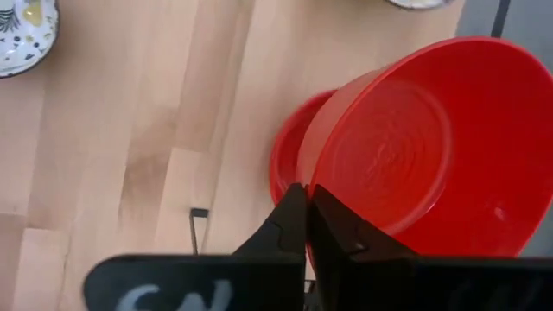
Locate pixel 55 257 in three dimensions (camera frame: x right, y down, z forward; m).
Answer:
(-0.268, 0.125, 0.340)

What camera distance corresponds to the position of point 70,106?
319 mm

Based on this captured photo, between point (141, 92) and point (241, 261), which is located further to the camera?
point (141, 92)

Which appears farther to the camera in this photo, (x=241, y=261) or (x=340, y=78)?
(x=340, y=78)

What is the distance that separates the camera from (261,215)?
246 mm

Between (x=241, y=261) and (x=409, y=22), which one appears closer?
(x=241, y=261)

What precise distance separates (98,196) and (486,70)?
39.0 centimetres

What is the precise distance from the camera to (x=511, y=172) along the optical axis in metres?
0.137

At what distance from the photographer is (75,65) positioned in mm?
314

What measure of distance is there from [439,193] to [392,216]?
0.098ft

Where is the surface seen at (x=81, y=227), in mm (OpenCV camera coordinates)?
(-238, 89, 342)

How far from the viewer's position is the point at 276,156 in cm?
21.5

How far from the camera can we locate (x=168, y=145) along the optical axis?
0.356 m

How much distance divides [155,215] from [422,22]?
0.374 metres

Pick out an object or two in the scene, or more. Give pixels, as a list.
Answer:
- red bowl (287, 164)

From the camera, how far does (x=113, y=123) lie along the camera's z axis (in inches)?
13.16

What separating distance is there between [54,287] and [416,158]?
1.417 feet

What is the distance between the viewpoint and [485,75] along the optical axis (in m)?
0.120
